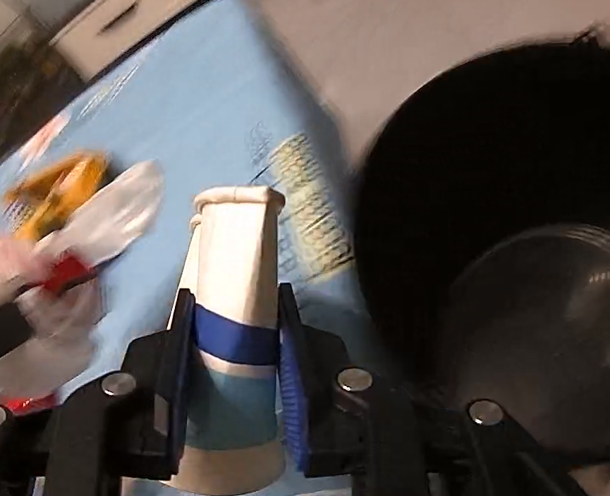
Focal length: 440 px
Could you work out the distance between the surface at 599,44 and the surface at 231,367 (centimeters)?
Approximately 25.1 cm
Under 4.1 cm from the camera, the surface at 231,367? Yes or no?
No
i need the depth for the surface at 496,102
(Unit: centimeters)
Approximately 24.1 cm
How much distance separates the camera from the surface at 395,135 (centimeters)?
Approximately 23.6 cm
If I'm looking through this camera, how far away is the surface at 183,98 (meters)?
Approximately 0.398 m
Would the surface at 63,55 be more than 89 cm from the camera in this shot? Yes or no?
Yes
